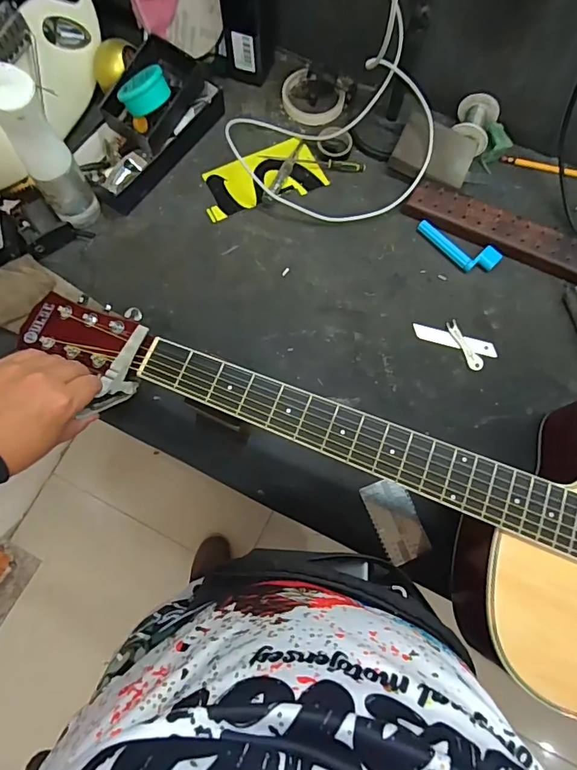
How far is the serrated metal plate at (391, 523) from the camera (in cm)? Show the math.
Edges: (378, 480), (413, 560)
True span across the line of sight ≈ 9.6 cm
Apparent span = sqrt((413 - 378)^2 + (560 - 480)^2) = 87 px
Focal length ≈ 470 px
Distance from the camera = focal length * true span / apparent span = 470 * 9.6 / 87 = 51.9 cm
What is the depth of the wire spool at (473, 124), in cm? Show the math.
Edges: (497, 100), (475, 155)
True span across the line of sight ≈ 8.0 cm
Apparent span = sqrt((497 - 475)^2 + (155 - 100)^2) = 59 px
Distance from the camera = focal length * true span / apparent span = 470 * 8.0 / 59 = 63.7 cm
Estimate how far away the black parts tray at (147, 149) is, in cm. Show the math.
Edges: (201, 64), (91, 185)
True span across the line of sight ≈ 21.3 cm
Apparent span = sqrt((201 - 91)^2 + (185 - 64)^2) = 164 px
Distance from the camera = focal length * true span / apparent span = 470 * 21.3 / 164 = 61.0 cm
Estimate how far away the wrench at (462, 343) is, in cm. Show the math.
Edges: (446, 322), (480, 371)
True span across the line of sight ≈ 7.3 cm
Apparent span = sqrt((480 - 446)^2 + (371 - 322)^2) = 60 px
Distance from the camera = focal length * true span / apparent span = 470 * 7.3 / 60 = 57.2 cm
